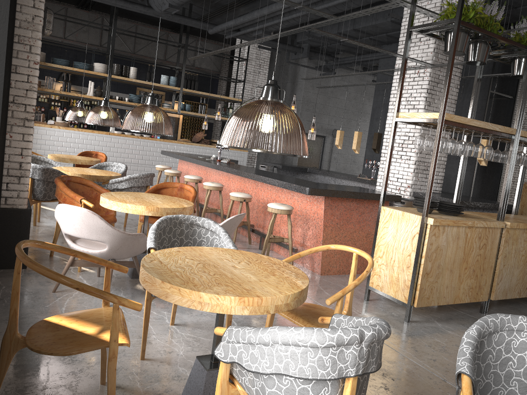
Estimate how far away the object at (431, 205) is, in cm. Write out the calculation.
Opposite edges: (412, 204), (438, 204)
Physical size ~ 26.7 cm
Size in pixels = 438 - 412 = 26 px
Focal length ~ 460 px
Distance from the camera = focal length * physical size / size in pixels = 460 * 26.7 / 26 = 472.4 cm
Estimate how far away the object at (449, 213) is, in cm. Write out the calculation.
Opposite edges: (438, 212), (463, 214)
Physical size ~ 27.4 cm
Size in pixels = sqrt((463 - 438)**2 + (214 - 212)**2) = 25 px
Distance from the camera = focal length * physical size / size in pixels = 460 * 27.4 / 25 = 504.2 cm
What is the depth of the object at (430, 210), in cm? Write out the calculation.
Opposite edges: (416, 207), (437, 209)
Physical size ~ 22.3 cm
Size in pixels = sqrt((437 - 416)**2 + (209 - 207)**2) = 21 px
Distance from the camera = focal length * physical size / size in pixels = 460 * 22.3 / 21 = 488.5 cm
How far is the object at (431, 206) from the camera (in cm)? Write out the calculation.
Opposite edges: (412, 204), (438, 204)
Physical size ~ 26.8 cm
Size in pixels = 438 - 412 = 26 px
Distance from the camera = focal length * physical size / size in pixels = 460 * 26.8 / 26 = 474.2 cm
